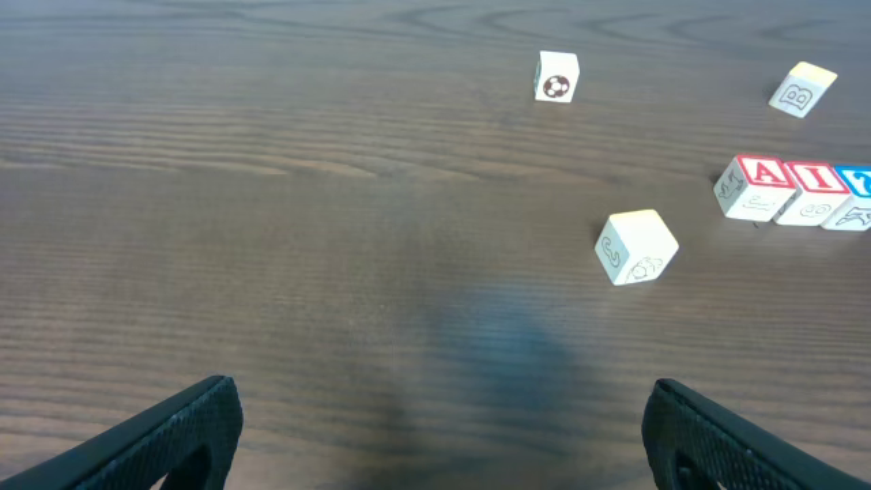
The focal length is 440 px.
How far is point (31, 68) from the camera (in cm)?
38.5
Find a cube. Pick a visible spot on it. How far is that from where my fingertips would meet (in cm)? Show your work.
Where the fingertips would meet: at (434, 401), depth ≈ 9.5 cm
Cube: at (751, 187), depth ≈ 27.4 cm
Ahead = object depth - fingertip depth = 27.4 - 9.5 = 17.9 cm
Right of the fingertips ≈ 19.7 cm
Down from the fingertips ≈ -7.0 cm
Straight-line distance = √(ahead² + right² + down²) = √(17.9² + 19.7² + (-7.0)²) = 27.5 cm
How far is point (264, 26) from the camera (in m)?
0.446
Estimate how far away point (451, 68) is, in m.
0.406
